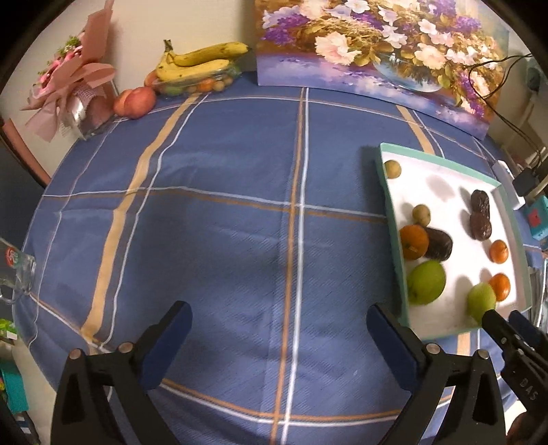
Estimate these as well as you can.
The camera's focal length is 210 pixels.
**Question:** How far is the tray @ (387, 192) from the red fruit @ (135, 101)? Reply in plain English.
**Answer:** The tray @ (387, 192) and the red fruit @ (135, 101) sit about 48.1 centimeters from each other.

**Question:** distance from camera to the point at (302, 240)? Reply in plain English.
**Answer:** The point at (302, 240) has a depth from the camera of 20.4 centimeters.

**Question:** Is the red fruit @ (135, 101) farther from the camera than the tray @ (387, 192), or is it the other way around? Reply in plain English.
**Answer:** As for the red fruit @ (135, 101) and the tray @ (387, 192), the farther away is the red fruit.

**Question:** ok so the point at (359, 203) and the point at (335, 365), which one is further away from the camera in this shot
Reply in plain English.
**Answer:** Of the point at (359, 203) and the point at (335, 365), the one with the larger depth is the point at (359, 203).

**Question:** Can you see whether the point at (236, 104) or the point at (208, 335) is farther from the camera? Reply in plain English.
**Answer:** Between the point at (236, 104) and the point at (208, 335), the more distant from the lens is the point at (236, 104).

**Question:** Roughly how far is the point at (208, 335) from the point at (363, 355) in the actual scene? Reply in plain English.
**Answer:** The straight-line distance between the point at (208, 335) and the point at (363, 355) is 14.1 centimeters.

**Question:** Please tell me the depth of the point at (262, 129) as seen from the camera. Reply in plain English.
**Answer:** The estimated depth of the point at (262, 129) from the camera is 27.1 centimeters.

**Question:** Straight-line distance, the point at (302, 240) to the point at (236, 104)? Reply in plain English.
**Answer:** The vector from the point at (302, 240) to the point at (236, 104) has a length of 27.5 centimeters.

